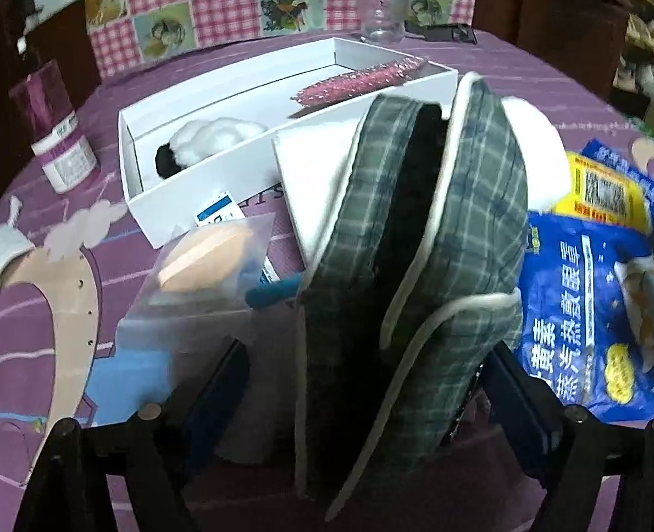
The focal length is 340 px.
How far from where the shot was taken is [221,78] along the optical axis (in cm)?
30.9

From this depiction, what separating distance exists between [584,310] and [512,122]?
96mm

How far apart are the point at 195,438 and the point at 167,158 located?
7.25 inches

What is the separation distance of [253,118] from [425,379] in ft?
0.918

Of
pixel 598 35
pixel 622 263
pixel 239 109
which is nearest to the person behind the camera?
pixel 622 263

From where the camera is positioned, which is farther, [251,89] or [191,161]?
[251,89]

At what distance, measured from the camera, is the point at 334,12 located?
1.603 feet

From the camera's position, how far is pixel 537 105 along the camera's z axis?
0.271 metres

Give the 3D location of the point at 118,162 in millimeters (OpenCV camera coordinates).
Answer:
(-212, -99, 280)

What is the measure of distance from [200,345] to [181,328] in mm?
12

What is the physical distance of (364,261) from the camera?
0.283ft

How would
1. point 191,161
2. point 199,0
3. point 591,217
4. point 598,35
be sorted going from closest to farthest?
point 591,217 < point 191,161 < point 199,0 < point 598,35

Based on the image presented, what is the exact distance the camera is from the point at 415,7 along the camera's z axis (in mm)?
478

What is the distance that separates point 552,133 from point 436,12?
1.818 ft

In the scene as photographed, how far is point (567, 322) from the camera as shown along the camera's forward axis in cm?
11.3

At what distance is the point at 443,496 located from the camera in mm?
95

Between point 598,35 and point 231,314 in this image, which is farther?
point 598,35

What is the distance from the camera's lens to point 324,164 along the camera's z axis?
0.125m

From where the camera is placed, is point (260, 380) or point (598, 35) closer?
point (260, 380)

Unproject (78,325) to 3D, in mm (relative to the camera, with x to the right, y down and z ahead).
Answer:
(-151, 37, 160)

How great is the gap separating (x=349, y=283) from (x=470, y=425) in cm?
7.8

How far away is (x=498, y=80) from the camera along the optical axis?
31.8cm

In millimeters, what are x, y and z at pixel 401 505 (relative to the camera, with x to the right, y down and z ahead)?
(24, 86, 96)
